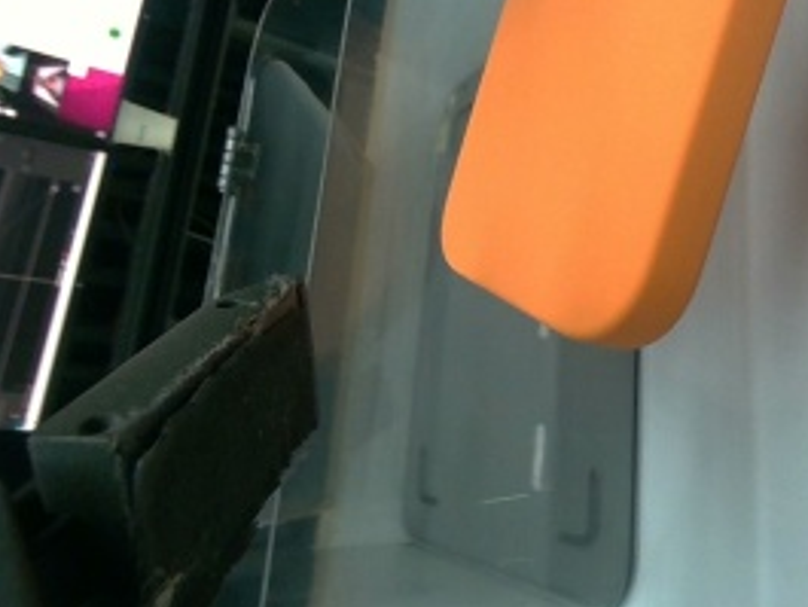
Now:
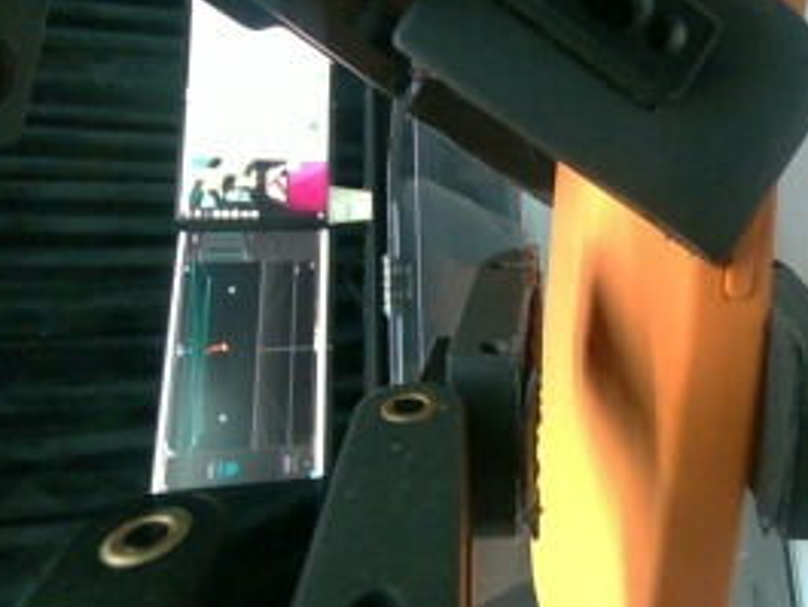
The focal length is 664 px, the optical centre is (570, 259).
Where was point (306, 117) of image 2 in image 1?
[106, 21]
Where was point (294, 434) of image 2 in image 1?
[5, 379]
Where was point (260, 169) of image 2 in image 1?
[31, 62]
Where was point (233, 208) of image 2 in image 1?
out of view
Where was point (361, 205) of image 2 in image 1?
[160, 131]
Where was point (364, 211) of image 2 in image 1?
[162, 138]
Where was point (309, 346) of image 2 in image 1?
[50, 279]
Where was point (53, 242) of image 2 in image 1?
out of view
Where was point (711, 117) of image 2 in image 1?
moved
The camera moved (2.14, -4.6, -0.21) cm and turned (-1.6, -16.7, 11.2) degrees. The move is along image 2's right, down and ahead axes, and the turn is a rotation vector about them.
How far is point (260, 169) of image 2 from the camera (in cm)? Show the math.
In image 1: (31, 62)
Lens distortion: small
With the camera's turn undone = (31, 62) rotated by (1.6, 16.7, -11.2) degrees = (271, 151)
Shift in y = 151 − 169 = -18 px
Pixels from centre = 151 − 259 = -108 px
Depth = (focal length × move down − pixels from centre × move ahead) ÷ shift = (664 × (-4.6) − (-108) × (-0.21)) ÷ (-18) = (-3054.4 − 22.68) ÷ (-18) = -3077.08 ÷ (-18) = 170.9 cm
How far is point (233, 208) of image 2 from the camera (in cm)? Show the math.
In image 1: out of view, so can't triangulate
Depth ≈ 168.1 cm
